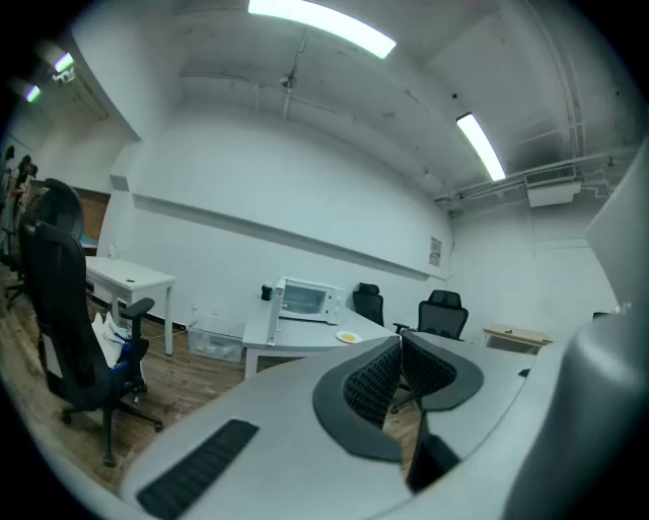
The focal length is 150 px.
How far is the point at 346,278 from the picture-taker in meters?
2.242

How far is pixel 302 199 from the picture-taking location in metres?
1.872

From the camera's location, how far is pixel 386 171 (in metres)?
2.452

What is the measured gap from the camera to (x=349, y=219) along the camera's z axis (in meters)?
2.125

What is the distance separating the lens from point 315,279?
2.068m

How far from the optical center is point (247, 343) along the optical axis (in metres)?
0.570

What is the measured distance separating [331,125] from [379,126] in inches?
29.11

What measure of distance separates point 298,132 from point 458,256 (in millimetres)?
4171

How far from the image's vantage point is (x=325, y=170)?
1.993 meters

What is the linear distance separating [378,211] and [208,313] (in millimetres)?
2807

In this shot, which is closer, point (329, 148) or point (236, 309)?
point (236, 309)

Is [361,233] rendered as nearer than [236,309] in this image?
No

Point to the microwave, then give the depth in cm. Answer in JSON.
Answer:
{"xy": [307, 298], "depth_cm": 130.9}

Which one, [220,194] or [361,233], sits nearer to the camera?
[220,194]

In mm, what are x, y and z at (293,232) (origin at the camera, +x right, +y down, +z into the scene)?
(-425, -325, 1833)

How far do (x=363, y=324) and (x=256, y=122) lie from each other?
2824mm

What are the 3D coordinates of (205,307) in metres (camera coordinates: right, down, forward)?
(-1.508, 0.598, 1.539)

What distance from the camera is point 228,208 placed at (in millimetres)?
1547
